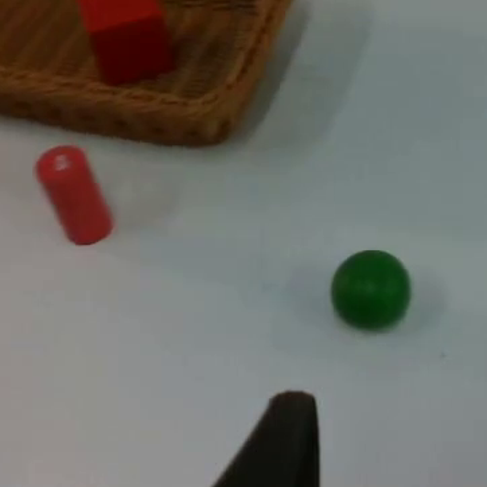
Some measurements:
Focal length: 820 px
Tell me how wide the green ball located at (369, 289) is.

4.3 cm

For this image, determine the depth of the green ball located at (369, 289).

43.4 cm

